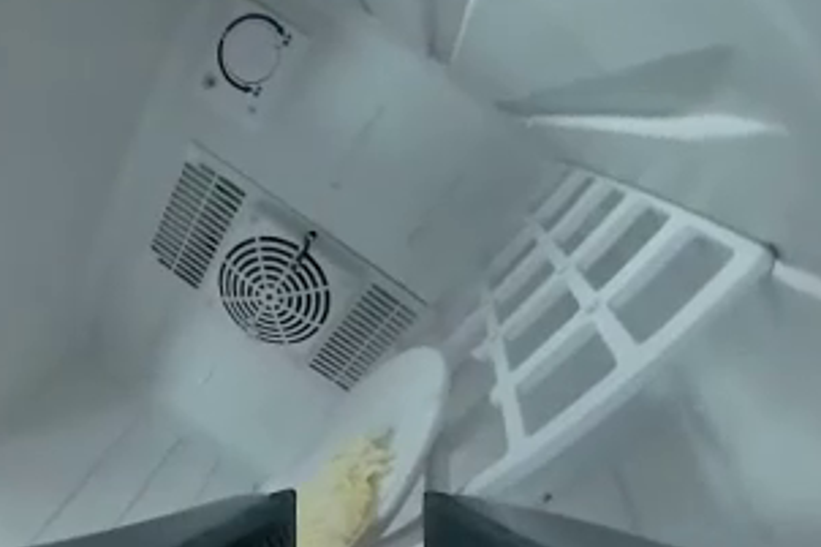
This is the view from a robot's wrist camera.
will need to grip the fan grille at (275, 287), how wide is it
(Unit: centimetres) 8.1 cm
